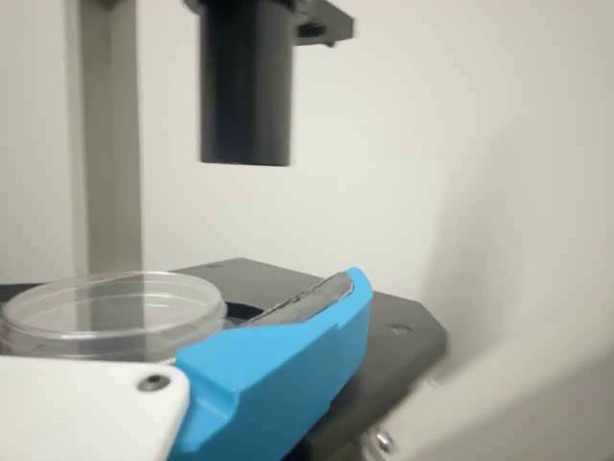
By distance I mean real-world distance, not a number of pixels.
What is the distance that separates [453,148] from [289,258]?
0.223 meters

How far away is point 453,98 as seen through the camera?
402 mm

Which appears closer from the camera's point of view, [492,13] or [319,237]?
[492,13]

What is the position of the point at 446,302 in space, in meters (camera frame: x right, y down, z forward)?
(0.144, 0.075, 0.436)

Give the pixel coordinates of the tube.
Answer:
(245,81)

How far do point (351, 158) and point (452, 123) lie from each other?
107 mm

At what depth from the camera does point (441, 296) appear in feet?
1.436

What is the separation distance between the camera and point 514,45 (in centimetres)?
37.3

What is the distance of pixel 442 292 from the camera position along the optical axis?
0.436 meters

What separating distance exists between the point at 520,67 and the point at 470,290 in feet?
0.697

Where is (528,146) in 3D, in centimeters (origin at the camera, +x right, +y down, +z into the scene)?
(19.8, -7.5, 37.9)

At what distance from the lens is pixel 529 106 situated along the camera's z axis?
0.375m

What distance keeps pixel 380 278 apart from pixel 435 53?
9.20 inches

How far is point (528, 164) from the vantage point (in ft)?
1.253

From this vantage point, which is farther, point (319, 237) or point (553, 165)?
point (319, 237)

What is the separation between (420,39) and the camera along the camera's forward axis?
407 mm

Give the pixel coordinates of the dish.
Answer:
(110, 311)

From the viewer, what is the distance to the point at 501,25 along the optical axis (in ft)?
1.232
